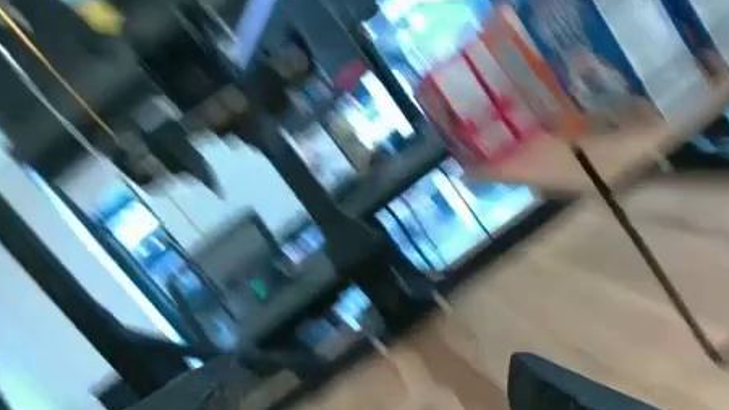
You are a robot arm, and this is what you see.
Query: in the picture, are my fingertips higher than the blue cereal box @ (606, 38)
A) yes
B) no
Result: B
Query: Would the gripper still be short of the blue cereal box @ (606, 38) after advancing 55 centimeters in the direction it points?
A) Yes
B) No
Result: B
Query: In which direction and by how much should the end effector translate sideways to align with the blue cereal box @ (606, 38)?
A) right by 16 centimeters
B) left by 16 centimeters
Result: A
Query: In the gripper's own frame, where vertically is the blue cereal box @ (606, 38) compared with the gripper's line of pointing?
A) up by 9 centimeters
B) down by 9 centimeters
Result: A
